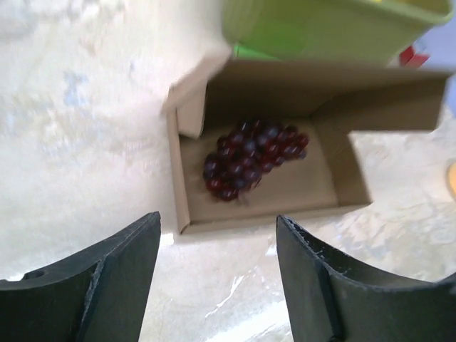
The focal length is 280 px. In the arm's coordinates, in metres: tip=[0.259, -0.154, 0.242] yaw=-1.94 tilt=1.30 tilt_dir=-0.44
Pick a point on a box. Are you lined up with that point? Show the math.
Box: pixel (331, 100)
Spot straight below the gripper: (176, 268)
Offset right in the picture ≈ 0.205 m
Offset up in the picture ≈ 0.240 m
Picture right, in the arm's axes = (cos(yaw), sin(yaw)) = (cos(-1.94), sin(-1.94)) = (-0.361, -0.933)
Picture up, in the arm's axes = (-sin(yaw), cos(yaw)) = (0.933, -0.361)
Move = offset right × picture right + offset up × picture up = 0.205 × (-0.361, -0.933) + 0.240 × (0.933, -0.361) = (0.150, -0.278) m
Target = tip + move = (0.259, -0.154) + (0.150, -0.278) = (0.409, -0.432) m
Length of the move = √(0.150² + (-0.278)²) = 0.316 m
Lined up (within 0.02 m)? 0.316 ≥ 0.02, so no
